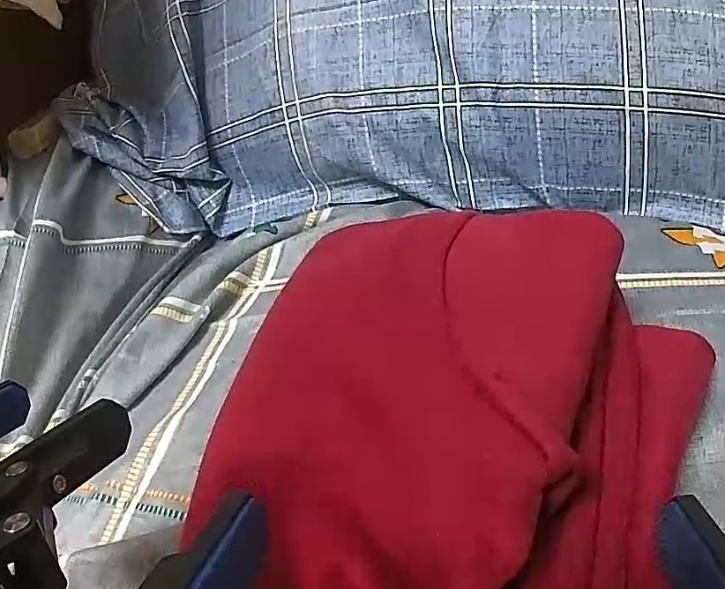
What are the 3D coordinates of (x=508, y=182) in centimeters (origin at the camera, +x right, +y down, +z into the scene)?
(12.3, -9.7, 44.9)

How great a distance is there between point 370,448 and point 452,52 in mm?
349

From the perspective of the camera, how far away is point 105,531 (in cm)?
27.1

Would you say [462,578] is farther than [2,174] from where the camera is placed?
No

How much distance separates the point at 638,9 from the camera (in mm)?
350

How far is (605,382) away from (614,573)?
74mm

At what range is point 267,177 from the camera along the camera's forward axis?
544 mm

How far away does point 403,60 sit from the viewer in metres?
0.446

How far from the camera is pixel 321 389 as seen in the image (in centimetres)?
23.3

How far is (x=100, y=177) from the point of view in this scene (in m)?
0.537

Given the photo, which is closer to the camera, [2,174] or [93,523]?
[93,523]

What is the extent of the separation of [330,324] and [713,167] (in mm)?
329

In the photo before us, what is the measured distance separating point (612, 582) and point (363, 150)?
16.00 inches

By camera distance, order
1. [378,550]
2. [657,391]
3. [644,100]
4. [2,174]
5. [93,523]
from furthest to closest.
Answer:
1. [2,174]
2. [644,100]
3. [93,523]
4. [657,391]
5. [378,550]

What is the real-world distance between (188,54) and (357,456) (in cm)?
48.5

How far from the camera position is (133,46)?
54.8 centimetres

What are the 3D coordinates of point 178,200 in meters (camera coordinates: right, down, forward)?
(-0.200, -0.102, 0.559)

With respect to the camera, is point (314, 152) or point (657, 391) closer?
point (657, 391)

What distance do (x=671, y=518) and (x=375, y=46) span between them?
1.491 feet

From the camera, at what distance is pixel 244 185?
563 mm

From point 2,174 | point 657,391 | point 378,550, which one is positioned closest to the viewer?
point 378,550

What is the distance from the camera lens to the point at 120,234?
1.662 ft

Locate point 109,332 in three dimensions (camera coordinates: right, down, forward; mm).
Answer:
(-220, 29, 435)
